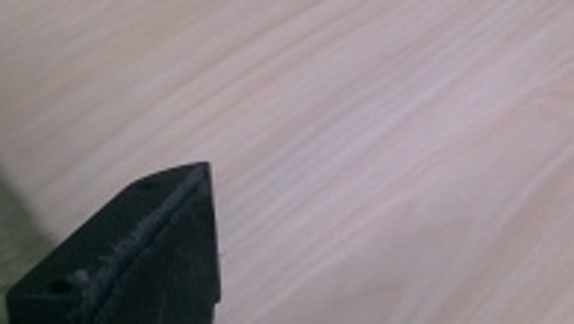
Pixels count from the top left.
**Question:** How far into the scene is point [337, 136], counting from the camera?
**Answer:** approx. 285 mm

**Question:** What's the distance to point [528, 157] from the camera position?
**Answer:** approx. 273 mm

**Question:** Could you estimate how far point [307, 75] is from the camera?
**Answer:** approx. 301 mm

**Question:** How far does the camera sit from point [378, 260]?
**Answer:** approx. 257 mm

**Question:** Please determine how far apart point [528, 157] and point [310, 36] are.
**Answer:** approx. 118 mm

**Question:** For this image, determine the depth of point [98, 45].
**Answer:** approx. 318 mm

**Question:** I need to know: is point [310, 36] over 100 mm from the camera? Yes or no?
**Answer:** yes

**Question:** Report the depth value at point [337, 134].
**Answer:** approx. 285 mm

